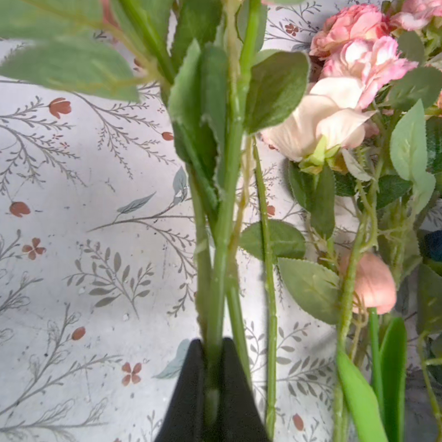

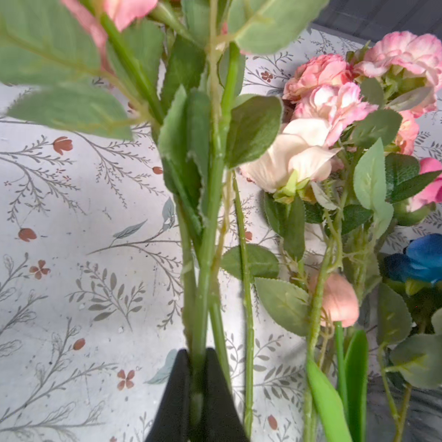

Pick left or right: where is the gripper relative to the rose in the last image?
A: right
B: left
B
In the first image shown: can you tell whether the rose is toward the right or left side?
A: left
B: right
B
